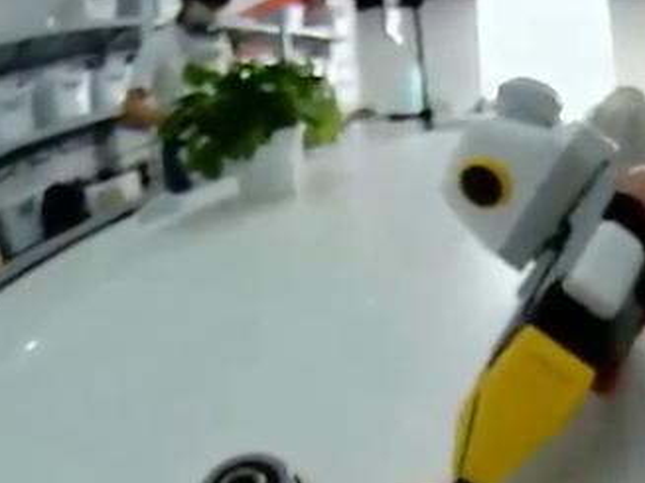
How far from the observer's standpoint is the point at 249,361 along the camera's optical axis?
0.261 m

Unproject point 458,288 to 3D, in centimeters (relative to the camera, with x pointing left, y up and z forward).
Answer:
(-10.0, -3.4, 29.6)

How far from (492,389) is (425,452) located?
0.221 ft

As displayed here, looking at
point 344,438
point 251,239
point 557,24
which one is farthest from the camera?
point 557,24

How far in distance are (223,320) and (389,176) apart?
1.825 ft

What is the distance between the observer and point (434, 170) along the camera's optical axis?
2.666 ft

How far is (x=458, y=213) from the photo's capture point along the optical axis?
8.05 inches

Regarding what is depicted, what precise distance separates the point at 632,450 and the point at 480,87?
17.266 feet

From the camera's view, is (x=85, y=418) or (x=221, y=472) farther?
(x=85, y=418)

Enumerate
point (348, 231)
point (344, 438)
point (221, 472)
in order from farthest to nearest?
1. point (348, 231)
2. point (344, 438)
3. point (221, 472)

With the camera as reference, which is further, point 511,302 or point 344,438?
point 511,302

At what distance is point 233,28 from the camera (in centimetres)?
283.6

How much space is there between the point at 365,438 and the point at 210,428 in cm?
8.7

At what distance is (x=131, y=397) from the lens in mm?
252

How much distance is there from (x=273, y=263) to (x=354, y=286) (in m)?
0.130

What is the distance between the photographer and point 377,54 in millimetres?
4827

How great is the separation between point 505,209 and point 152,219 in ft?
3.036

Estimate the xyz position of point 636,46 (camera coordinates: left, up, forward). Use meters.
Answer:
(-3.359, 2.549, 3.550)

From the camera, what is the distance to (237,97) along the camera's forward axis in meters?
0.746

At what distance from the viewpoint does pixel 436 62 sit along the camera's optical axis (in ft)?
15.985

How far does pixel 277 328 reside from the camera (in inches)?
11.74

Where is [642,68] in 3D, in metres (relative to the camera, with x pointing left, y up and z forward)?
(-3.452, 2.283, 3.584)

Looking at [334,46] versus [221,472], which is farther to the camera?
[334,46]
